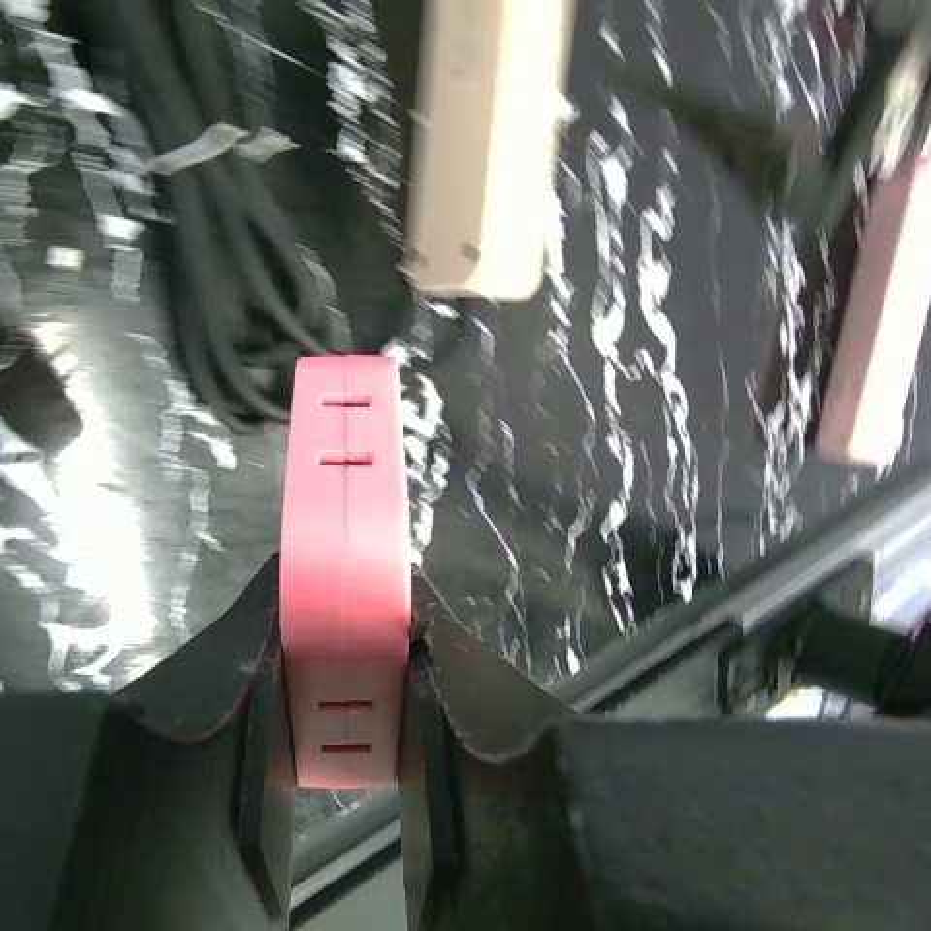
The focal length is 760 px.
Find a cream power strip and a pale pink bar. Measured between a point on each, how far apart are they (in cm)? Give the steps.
Cream power strip: at (497, 57), depth ≈ 27.1 cm
Pale pink bar: at (914, 202), depth ≈ 47.7 cm
Difference in the image plane ≈ 30.5 cm
Depth difference = 47.7 − 27.1 = 20.6 cm
Distance = √(difference in the image plane² + depth difference²) = √(30.5² + 20.6²) = 36.8 cm
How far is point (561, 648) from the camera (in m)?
0.414
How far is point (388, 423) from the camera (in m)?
0.116
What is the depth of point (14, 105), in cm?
22.6
